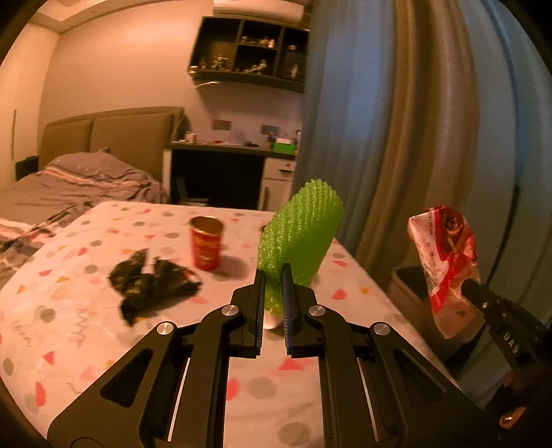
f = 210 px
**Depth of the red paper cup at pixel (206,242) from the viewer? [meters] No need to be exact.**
Depth: 0.34 meters.

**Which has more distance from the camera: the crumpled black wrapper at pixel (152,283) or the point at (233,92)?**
The point at (233,92) is further away.

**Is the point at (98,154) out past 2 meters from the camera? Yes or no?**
no

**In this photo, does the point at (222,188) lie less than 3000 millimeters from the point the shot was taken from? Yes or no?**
yes

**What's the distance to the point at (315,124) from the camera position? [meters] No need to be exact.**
About 1.13 meters.

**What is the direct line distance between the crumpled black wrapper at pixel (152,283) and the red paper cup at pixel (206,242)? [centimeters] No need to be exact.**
Just about 11 centimeters.

